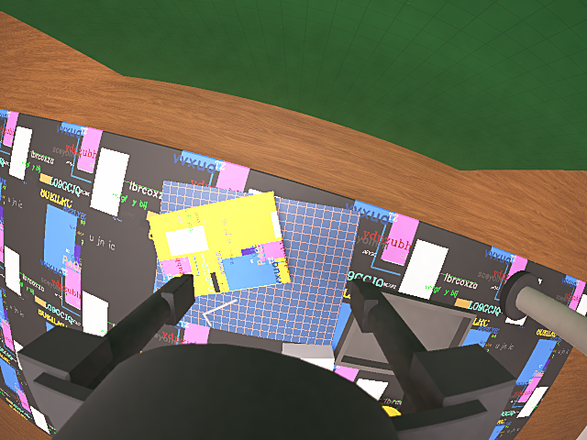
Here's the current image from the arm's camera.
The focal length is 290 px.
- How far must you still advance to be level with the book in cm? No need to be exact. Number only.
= 22
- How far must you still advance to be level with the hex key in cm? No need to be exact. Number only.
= 24
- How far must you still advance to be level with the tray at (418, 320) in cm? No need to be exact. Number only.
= 24
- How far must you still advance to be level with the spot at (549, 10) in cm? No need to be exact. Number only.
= 6
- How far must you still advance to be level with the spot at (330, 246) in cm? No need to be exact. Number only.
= 24
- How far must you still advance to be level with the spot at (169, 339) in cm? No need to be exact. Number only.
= 24
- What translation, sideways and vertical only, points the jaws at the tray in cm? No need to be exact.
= right 21, down 15
